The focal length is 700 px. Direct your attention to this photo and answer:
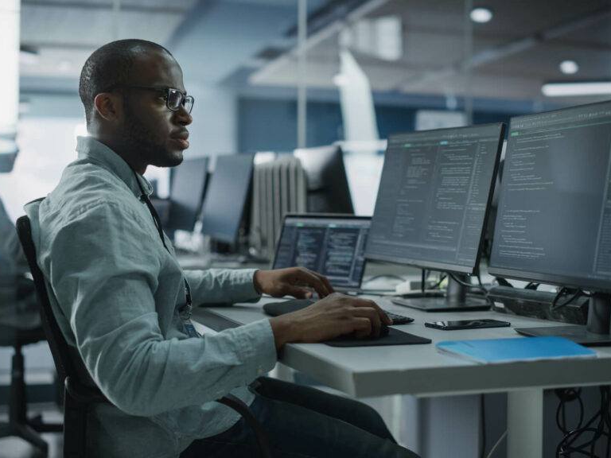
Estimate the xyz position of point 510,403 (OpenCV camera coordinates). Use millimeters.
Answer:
(380, 324, 1298)

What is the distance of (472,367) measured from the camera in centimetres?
110

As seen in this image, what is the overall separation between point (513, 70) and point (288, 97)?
1935 millimetres

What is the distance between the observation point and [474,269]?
1642 millimetres

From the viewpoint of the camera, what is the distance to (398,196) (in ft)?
6.42

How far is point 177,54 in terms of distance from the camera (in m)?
5.23

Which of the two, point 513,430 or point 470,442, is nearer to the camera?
point 513,430

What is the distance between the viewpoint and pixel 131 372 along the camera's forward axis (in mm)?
1083

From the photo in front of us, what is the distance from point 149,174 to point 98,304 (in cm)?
375

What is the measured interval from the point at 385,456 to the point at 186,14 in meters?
4.29

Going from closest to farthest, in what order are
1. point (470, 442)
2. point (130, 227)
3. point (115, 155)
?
point (130, 227), point (115, 155), point (470, 442)

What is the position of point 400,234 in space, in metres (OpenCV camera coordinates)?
(0.26, 0.01, 1.91)

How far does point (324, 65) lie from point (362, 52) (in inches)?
14.2

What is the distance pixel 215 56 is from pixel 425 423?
3.82m

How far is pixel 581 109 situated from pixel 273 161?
2.12m

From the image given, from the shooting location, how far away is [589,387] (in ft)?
7.04

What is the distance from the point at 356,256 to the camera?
2.17 metres

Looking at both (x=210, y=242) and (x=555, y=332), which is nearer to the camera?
(x=555, y=332)

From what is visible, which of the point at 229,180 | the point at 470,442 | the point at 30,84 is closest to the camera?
the point at 470,442

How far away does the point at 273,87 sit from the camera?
5.58 meters

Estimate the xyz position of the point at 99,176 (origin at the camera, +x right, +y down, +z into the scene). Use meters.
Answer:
(-0.37, -0.09, 1.27)

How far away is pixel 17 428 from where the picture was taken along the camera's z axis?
10.5 feet
